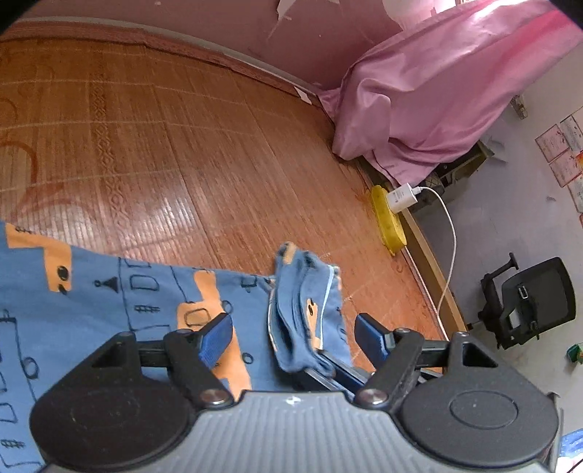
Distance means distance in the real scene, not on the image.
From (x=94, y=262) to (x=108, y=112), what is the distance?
144 mm

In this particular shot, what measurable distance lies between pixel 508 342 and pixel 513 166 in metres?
1.171

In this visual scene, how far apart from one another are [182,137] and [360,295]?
28.7cm

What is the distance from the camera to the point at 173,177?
0.674ft

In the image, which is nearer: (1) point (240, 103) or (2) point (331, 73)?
(1) point (240, 103)

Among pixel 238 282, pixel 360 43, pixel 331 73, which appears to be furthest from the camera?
pixel 331 73

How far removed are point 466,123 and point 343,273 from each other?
0.625 meters

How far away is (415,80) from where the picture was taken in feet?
1.566

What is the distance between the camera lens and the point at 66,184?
0.427 feet

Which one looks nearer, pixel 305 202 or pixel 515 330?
pixel 305 202

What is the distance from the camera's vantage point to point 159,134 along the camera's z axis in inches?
8.29

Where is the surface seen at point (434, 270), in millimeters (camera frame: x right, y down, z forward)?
(350, 54, 605)

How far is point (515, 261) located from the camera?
1270 mm

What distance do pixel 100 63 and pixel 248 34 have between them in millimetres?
311

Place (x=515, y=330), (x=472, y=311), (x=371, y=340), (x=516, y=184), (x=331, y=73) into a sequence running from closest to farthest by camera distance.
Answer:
(x=371, y=340)
(x=331, y=73)
(x=515, y=330)
(x=516, y=184)
(x=472, y=311)

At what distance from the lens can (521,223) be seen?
1.334m

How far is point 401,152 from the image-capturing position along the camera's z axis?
0.630 metres

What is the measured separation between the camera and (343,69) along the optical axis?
0.589 m

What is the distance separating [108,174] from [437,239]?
6.518ft

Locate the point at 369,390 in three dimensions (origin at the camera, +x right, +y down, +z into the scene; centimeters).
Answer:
(2.0, 3.6, 6.0)

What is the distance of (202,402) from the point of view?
0.187ft

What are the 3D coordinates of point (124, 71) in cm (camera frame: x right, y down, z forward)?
(-18.2, -19.3, 20.0)
